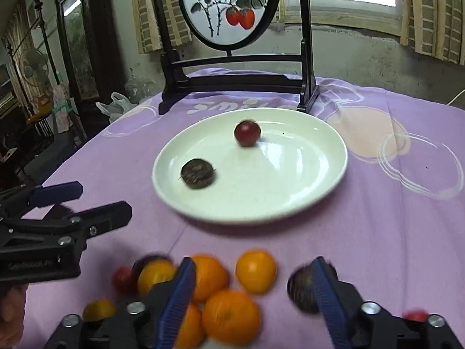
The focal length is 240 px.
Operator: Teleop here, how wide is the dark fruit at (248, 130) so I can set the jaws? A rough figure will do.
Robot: 39 mm
